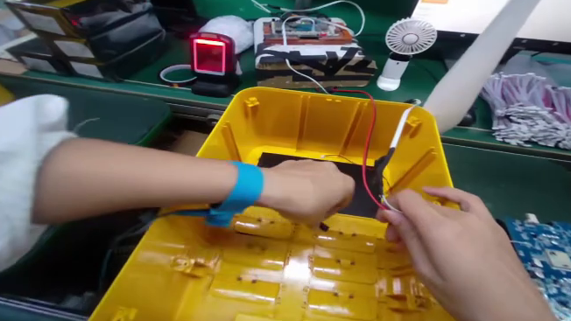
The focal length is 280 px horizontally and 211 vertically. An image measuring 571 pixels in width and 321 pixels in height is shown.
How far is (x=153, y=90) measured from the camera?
559mm

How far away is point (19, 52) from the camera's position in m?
0.532

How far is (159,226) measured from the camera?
408 millimetres

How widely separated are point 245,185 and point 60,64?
0.628 m

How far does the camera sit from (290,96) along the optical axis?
33.5cm

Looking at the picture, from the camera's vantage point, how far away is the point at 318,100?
0.334 m

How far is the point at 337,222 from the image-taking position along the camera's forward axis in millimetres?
405

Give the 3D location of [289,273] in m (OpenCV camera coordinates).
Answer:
(0.006, 0.169, 0.367)

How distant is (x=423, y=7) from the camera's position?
0.469 metres

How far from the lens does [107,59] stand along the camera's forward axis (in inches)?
20.48

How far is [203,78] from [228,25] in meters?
0.207

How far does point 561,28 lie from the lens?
1.597 feet

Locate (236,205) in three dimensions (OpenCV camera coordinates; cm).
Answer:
(-3.2, 3.8, 20.0)

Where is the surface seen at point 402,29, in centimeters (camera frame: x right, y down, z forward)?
(21.5, -31.4, 43.8)
